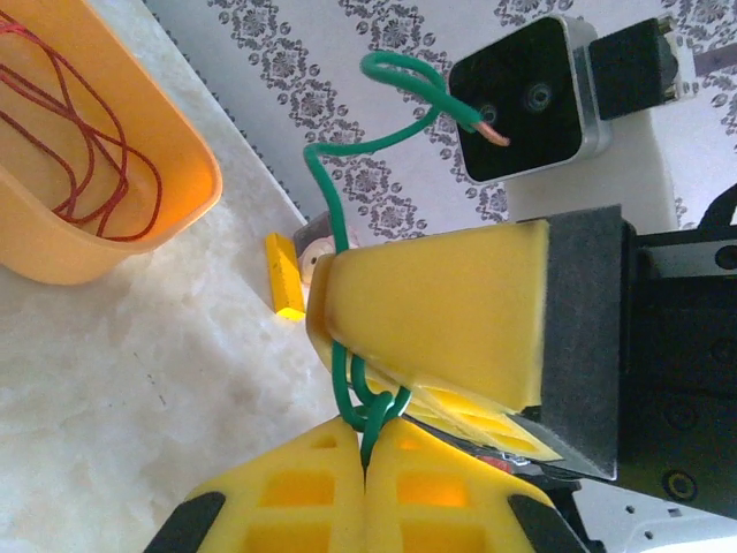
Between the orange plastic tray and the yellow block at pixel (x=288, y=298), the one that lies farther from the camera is the yellow block.
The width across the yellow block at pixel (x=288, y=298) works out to 3.1 cm.
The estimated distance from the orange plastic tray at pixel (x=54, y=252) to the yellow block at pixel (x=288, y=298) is 21.7 cm.
